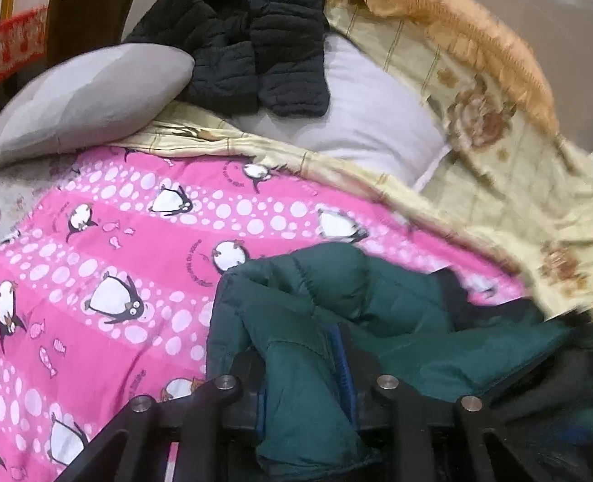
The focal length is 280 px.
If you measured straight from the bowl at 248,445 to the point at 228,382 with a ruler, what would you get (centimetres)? Bowl not found.
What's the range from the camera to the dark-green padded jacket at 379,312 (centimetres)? 18.9
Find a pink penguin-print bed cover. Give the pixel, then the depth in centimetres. 93,258, 21.5 centimetres
